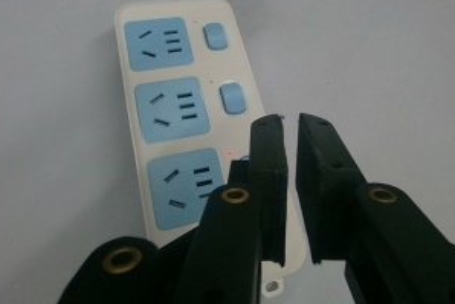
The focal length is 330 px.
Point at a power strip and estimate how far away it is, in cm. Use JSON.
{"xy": [191, 92], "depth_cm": 17.6}
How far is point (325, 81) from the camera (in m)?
0.232
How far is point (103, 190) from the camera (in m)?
0.175
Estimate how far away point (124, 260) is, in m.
0.057
